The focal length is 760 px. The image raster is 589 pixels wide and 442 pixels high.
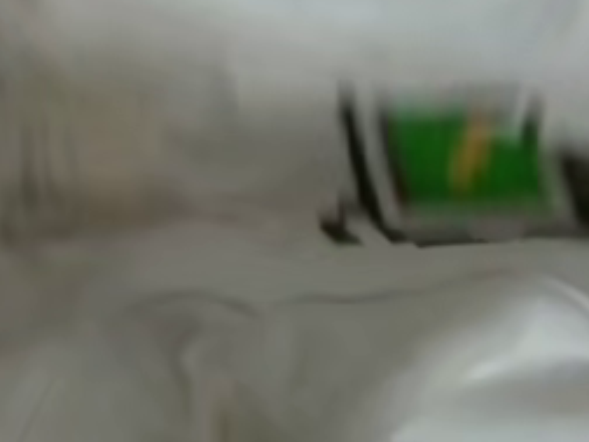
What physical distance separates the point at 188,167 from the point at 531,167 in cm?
12.9

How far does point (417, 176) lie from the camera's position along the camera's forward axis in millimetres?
286

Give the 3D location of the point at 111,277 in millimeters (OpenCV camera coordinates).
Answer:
(-64, 19, 259)

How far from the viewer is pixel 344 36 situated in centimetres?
29.5

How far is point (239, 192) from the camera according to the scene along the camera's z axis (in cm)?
28.1

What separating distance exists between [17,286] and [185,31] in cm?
11.5

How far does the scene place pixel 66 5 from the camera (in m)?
0.289

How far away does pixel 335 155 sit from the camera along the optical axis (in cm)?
28.7

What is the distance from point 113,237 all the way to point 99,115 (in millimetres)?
49

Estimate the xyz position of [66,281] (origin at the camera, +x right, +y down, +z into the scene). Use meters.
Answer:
(-0.079, 0.021, 0.259)

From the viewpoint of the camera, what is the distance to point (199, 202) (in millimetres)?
279

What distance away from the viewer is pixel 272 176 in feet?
0.930

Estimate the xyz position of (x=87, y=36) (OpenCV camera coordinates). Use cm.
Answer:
(-8.1, -7.2, 28.8)

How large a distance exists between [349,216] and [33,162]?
0.388ft

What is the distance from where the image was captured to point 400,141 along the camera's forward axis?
0.289m

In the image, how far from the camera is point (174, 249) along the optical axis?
26.5 centimetres
